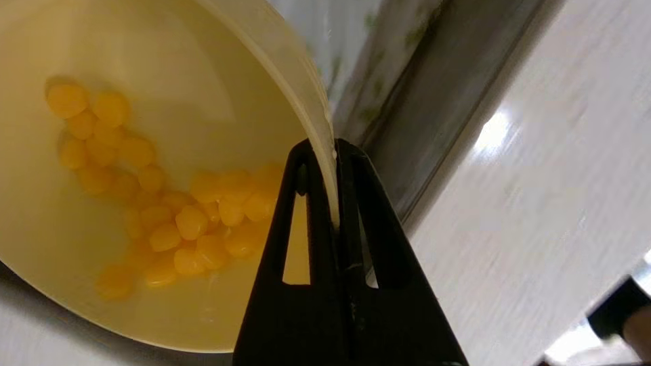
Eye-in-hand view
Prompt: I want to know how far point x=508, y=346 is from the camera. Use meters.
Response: Looks like 0.250 m.

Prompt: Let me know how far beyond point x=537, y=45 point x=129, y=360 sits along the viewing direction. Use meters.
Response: That's about 0.121 m.

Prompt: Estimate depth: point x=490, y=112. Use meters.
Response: I'd say 0.205 m.

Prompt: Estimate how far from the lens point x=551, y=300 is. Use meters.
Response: Roughly 0.238 m from the viewpoint.

